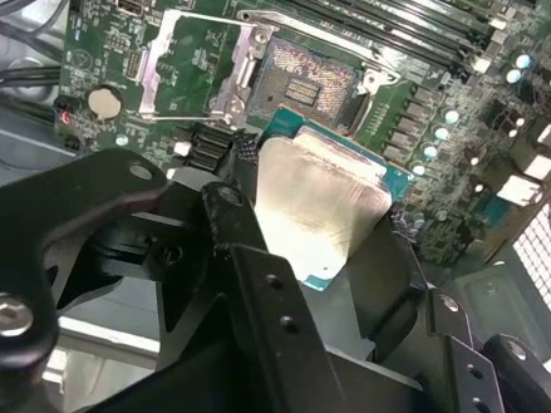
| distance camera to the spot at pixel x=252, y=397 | 6.8 cm. |
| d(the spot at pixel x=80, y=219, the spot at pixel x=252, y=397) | 4.1 cm. |
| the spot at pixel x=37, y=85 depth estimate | 32.5 cm. |
